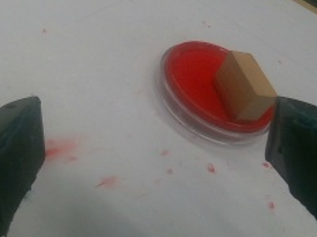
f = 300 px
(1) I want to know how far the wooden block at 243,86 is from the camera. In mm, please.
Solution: About 158 mm.
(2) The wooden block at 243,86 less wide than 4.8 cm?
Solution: Yep.
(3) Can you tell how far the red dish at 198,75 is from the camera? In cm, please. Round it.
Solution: About 19 cm.
